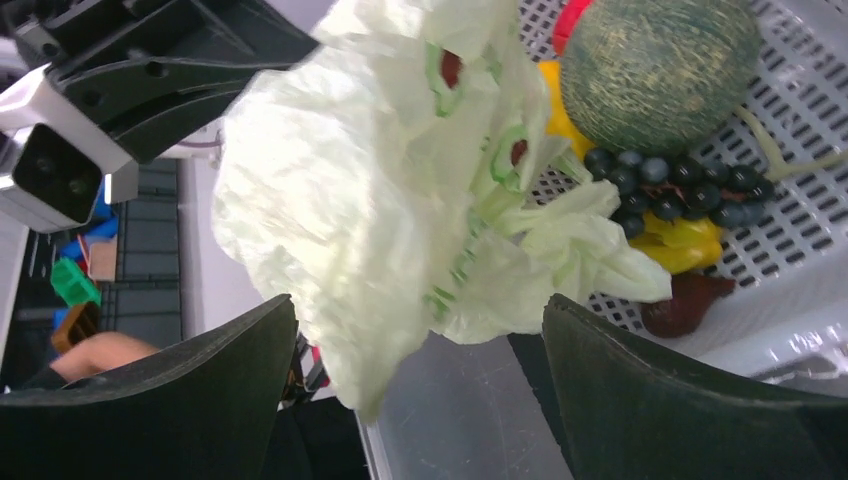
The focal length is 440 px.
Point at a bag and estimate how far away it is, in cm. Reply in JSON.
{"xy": [341, 200], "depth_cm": 15.2}
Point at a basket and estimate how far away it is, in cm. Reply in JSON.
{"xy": [801, 260], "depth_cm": 27.5}
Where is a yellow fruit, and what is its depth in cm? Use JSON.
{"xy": [680, 249], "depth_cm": 29.4}
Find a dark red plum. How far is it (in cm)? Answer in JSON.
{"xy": [684, 305], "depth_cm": 30.4}
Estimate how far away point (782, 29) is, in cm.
28.7
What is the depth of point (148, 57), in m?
0.20
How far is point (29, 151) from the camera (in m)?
0.20
